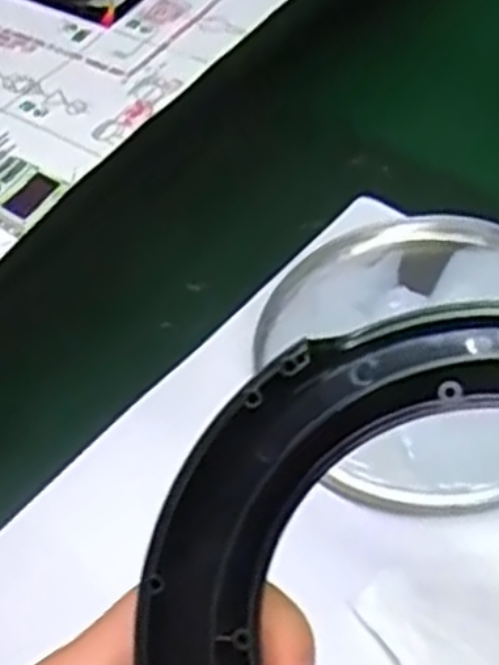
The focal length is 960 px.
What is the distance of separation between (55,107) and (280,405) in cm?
25.3

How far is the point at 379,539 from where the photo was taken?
0.330 meters

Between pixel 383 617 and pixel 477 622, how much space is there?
29mm

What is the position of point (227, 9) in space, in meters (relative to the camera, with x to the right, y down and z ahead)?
(-0.010, -0.138, 0.426)

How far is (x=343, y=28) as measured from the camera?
513 mm

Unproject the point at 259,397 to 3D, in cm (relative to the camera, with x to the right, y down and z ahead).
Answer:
(0.2, 1.2, 18.0)

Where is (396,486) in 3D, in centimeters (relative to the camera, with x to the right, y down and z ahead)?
(5.2, 5.5, 34.1)

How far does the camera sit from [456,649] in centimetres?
29.8

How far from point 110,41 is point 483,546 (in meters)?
0.262

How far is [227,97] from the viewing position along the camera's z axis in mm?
483

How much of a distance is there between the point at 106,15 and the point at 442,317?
30.1cm

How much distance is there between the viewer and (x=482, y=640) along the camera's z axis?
0.298 metres

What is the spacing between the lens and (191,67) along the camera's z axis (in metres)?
0.403

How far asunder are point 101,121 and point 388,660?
232mm

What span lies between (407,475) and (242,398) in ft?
0.580

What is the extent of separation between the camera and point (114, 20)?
0.436m

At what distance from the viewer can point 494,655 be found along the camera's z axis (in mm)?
294

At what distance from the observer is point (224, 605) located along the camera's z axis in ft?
0.573
